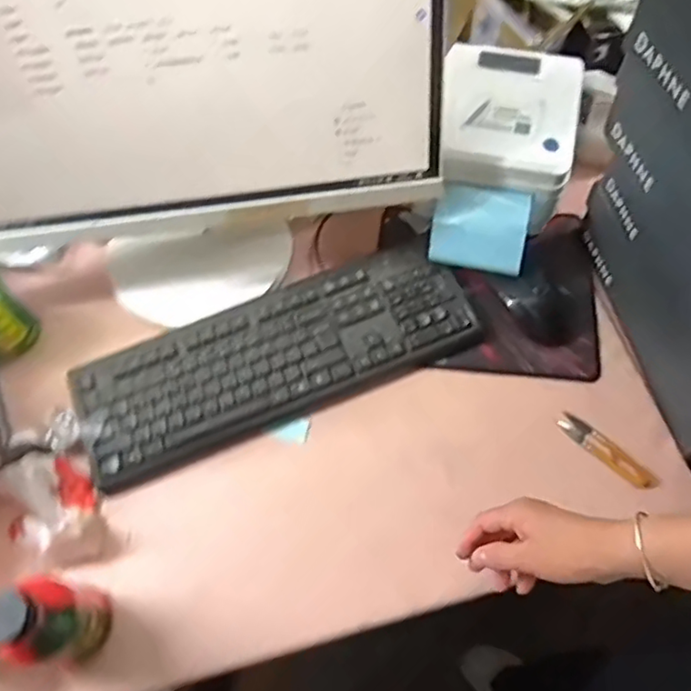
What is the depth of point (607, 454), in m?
0.632
